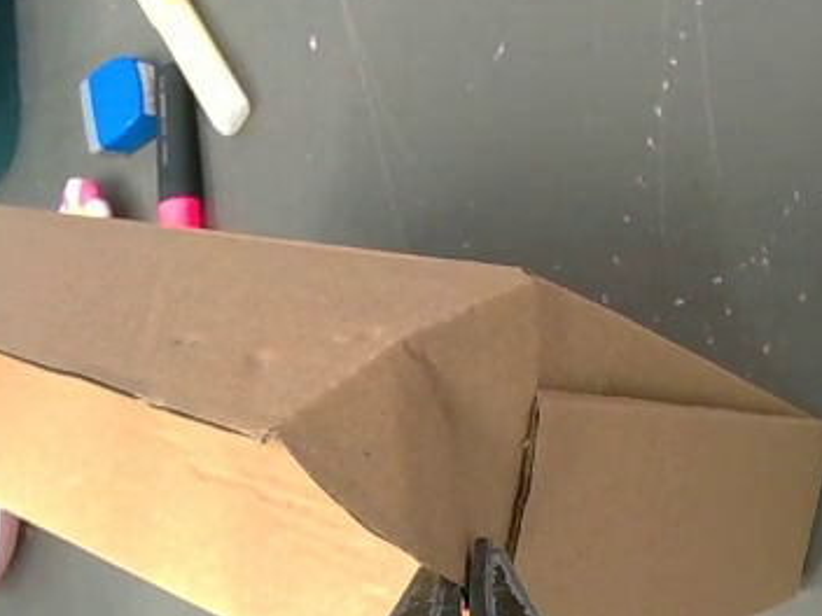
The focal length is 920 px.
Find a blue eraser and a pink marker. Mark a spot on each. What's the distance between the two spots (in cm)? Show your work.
Blue eraser: at (115, 94), depth ≈ 49.9 cm
Pink marker: at (178, 148), depth ≈ 48.1 cm
Offset in the image plane ≈ 5.5 cm
Depth offset = 49.9 - 48.1 = 1.8 cm
Distance = sqrt(offset in the image plane^2 + depth offset^2) = sqrt(5.5^2 + 1.8^2) = 5.8 cm
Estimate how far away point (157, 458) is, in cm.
22.3
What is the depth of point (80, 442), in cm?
24.1
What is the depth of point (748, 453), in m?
0.238
